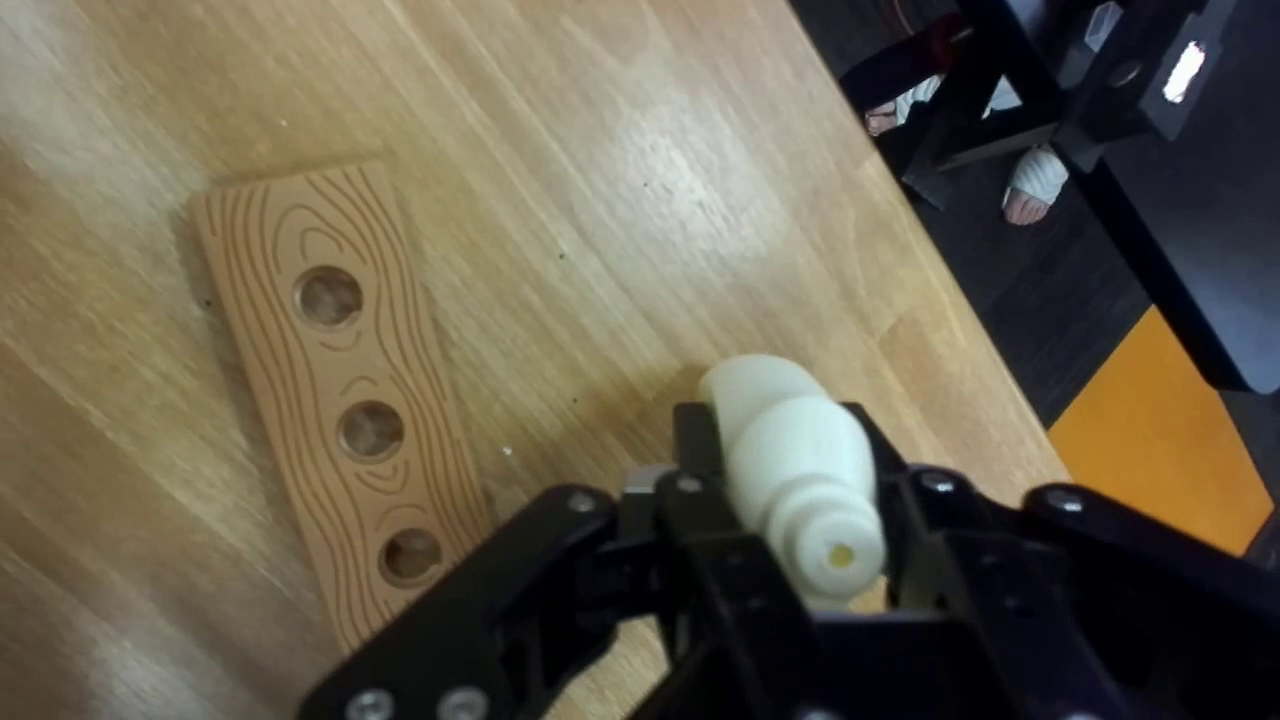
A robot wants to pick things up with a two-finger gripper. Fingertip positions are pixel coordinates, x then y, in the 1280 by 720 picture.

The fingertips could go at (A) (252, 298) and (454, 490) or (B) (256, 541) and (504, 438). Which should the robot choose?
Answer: B

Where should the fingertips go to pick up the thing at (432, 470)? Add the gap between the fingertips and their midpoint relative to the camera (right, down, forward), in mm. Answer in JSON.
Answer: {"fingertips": [[210, 444], [490, 360]], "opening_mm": 62, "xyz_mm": [-64, 8, 167]}

